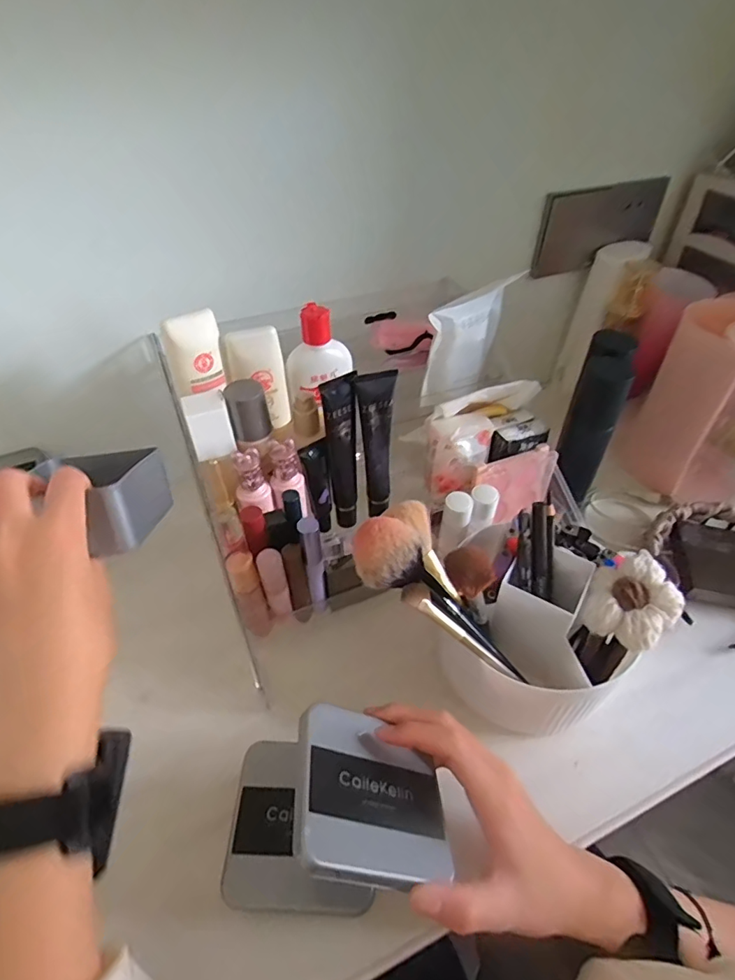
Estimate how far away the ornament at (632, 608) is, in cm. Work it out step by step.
Endpoints: (591, 634), (661, 565)
Real size ≈ 6.6 cm
Apparent size = √((661 − 591)² + (634 − 565)²) = 98 px
Focal length ≈ 510 px
Distance = focal length × real size ÷ apparent size = 510 × 6.6 ÷ 98 = 34.3 cm
